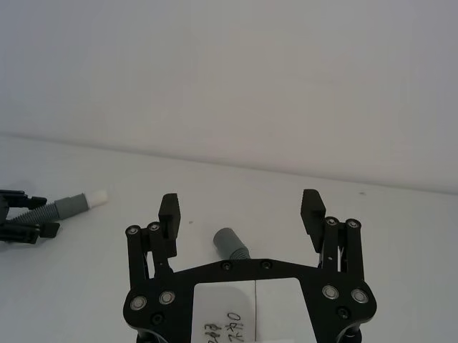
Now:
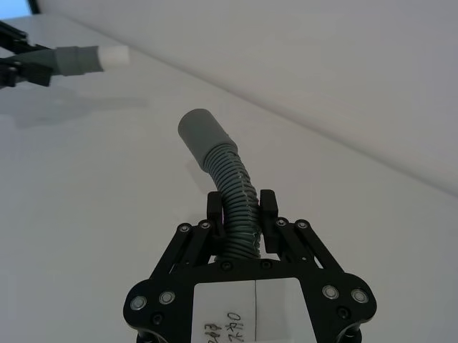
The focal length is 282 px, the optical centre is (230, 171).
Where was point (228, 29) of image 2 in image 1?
[163, 127]
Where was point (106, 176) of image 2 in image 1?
[92, 251]
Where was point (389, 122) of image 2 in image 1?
[289, 168]
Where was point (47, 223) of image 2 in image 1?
[51, 299]
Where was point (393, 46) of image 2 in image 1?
[275, 121]
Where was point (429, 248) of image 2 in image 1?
hidden
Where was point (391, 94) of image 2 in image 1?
[284, 150]
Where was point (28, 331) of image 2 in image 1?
out of view
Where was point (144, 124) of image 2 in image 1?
[112, 207]
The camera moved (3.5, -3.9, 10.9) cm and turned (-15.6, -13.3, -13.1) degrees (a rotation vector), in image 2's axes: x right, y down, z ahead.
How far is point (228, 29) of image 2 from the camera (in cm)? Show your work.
Match in image 1: (163, 127)
Lens distortion: small
Without the rotation = (163, 127) rotated by (15.6, 13.3, 13.1) degrees = (248, 37)
Disparity in x = 248 - 228 = 20 px
Pixels from centre = 248 - 230 = 18 px
Depth = (focal length * move right - pixels from centre * move ahead) / disparity = (282 * 3.5 - 18 * 10.9) / 20 = (987 - 196.2) / 20 = 790.8 / 20 = 39.5 cm
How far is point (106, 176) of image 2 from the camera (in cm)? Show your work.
Match in image 1: (92, 251)
Lens distortion: small
Without the rotation = (92, 251) rotated by (15.6, 13.3, 13.1) degrees = (164, 147)
Disparity in x = 164 - 106 = 58 px
Pixels from centre = 164 - 230 = -66 px
Depth = (focal length * move right - pixels from centre * move ahead) / disparity = (282 * 3.5 - (-66) * 10.9) / 58 = (987 - (-719.4)) / 58 = 1706.4 / 58 = 29.4 cm
